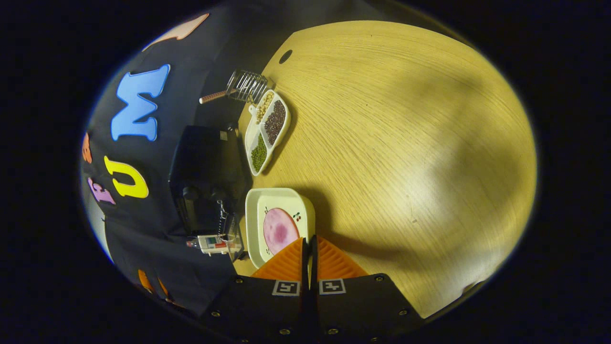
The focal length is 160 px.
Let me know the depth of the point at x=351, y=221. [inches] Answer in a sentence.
It's roughly 5.3 inches from the lens.
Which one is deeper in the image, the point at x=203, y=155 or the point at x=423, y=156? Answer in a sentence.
The more distant is the point at x=203, y=155.
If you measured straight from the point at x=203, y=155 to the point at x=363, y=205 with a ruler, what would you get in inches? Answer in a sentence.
They're about 13.5 inches apart.
